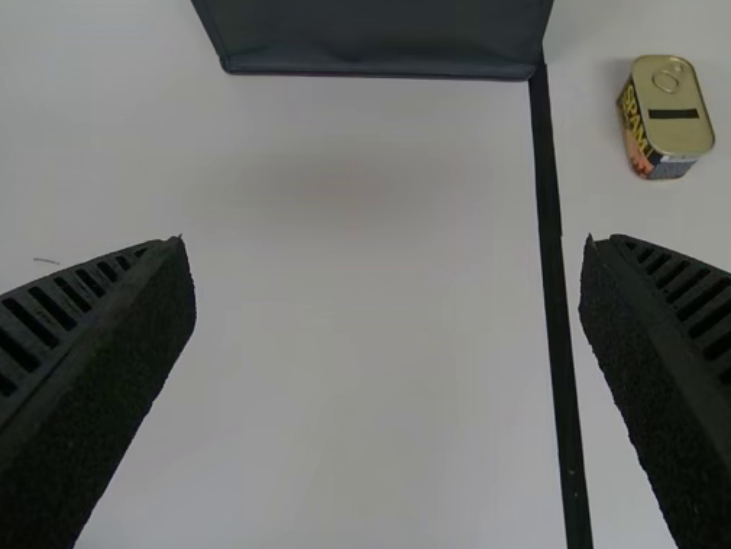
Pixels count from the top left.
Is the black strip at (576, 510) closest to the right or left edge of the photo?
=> Right
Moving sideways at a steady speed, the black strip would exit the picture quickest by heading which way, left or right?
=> Right
